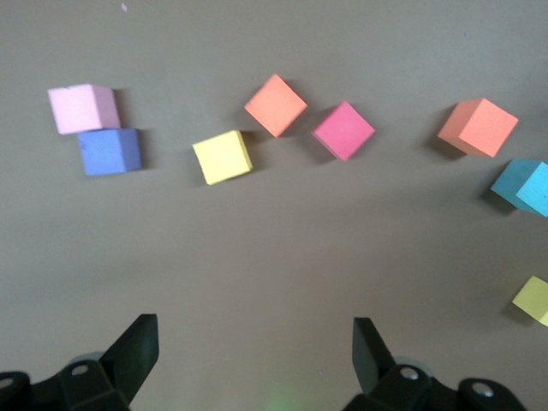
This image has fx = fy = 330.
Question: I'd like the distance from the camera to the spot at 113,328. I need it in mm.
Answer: Its depth is about 600 millimetres.

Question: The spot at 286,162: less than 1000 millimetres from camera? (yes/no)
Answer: yes

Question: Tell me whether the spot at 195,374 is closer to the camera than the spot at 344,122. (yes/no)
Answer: no

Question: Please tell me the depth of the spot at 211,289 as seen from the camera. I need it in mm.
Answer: Somewhere near 582 millimetres.

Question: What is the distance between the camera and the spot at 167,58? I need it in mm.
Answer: Somewhere near 496 millimetres.

